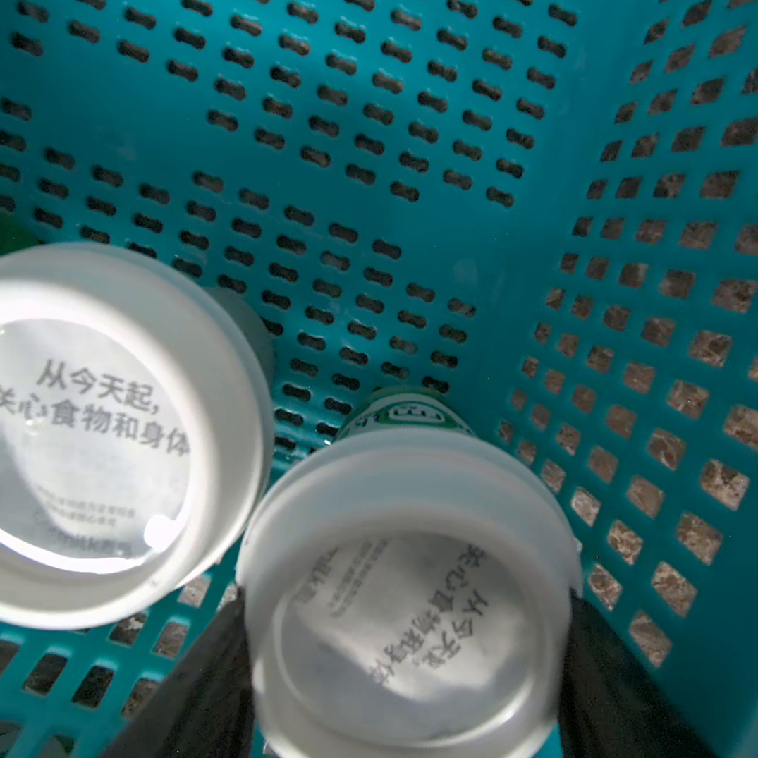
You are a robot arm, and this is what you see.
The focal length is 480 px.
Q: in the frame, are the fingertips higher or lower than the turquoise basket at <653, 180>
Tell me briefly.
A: In the frame, the fingertips appear lower than the turquoise basket at <653, 180>.
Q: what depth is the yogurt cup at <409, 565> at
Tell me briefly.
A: I'd estimate 91 millimeters.
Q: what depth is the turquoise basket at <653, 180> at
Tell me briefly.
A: I'd estimate 120 millimeters.
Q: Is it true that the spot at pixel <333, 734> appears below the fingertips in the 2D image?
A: Yes.
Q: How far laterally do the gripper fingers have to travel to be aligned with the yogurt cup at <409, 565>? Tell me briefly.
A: For the yogurt cup at <409, 565>: 1 millimeter to the right.
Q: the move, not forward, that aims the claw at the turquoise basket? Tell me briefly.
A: Move 63 millimeters to the right and 69 millimeters up.
